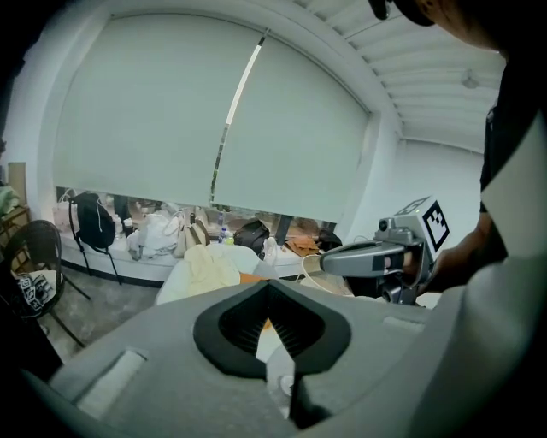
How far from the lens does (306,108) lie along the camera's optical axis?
1.05 meters

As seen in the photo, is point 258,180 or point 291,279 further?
point 291,279

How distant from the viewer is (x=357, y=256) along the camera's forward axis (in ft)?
0.42

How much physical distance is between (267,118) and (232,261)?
1.19 meters

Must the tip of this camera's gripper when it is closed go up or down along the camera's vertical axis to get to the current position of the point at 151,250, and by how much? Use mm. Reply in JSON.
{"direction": "down", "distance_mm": 180}

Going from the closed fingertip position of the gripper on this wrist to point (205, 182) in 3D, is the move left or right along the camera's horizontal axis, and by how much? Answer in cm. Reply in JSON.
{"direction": "left", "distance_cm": 51.5}

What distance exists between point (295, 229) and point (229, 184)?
1.09 meters

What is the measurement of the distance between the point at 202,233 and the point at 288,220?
915mm

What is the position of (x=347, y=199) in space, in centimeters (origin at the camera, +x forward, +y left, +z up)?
(173.8, -114.6, 23.9)

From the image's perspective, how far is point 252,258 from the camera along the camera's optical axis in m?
0.98

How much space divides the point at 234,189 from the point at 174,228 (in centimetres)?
55.9

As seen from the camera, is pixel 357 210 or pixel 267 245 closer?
pixel 267 245

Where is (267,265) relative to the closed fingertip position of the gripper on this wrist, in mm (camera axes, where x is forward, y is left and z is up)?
(925, 31, -361)

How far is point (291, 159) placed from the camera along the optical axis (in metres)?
1.18

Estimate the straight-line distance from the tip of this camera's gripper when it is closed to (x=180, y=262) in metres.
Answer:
0.84

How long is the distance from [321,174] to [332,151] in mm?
316

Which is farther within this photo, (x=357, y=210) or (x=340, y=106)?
(x=357, y=210)

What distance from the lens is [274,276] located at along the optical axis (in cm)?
98.4

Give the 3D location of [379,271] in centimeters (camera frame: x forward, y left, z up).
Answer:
(11.7, -12.6, -6.5)

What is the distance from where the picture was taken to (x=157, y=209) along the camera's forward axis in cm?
114.0

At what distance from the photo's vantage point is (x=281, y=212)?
4.373 feet

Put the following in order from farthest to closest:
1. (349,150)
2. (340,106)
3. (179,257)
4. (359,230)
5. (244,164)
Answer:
1. (359,230)
2. (349,150)
3. (340,106)
4. (244,164)
5. (179,257)

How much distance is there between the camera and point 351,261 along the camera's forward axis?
0.13 meters

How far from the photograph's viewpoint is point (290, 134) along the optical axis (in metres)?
1.08

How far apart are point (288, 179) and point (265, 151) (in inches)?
13.61

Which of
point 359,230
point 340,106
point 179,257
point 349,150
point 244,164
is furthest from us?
point 359,230

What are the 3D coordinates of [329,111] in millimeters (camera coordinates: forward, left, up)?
(1151, -674, 1180)
